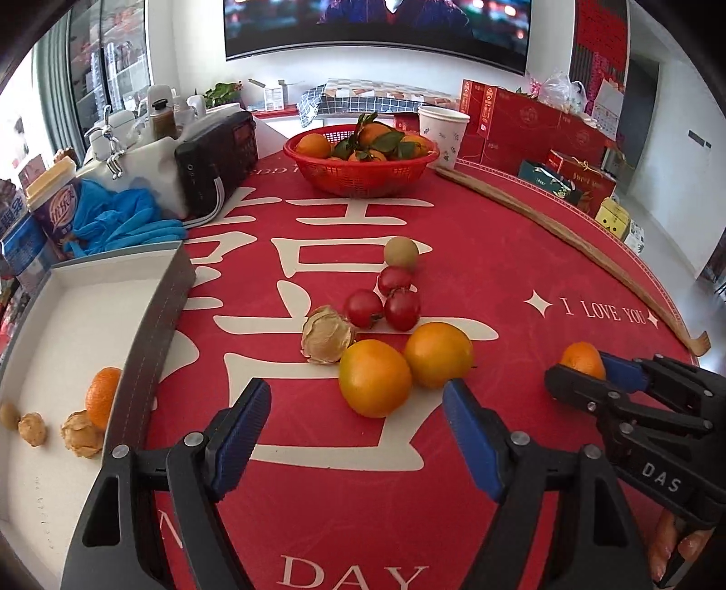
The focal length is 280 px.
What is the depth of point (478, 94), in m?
0.981
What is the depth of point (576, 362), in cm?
11.7
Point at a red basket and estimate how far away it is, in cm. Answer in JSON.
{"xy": [363, 174], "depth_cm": 23.2}
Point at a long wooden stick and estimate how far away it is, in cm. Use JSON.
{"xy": [557, 228], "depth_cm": 24.8}
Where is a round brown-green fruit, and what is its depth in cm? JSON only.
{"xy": [400, 253], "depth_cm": 18.6}
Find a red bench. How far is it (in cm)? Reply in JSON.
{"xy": [522, 254], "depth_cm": 22.4}
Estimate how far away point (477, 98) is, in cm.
100.3
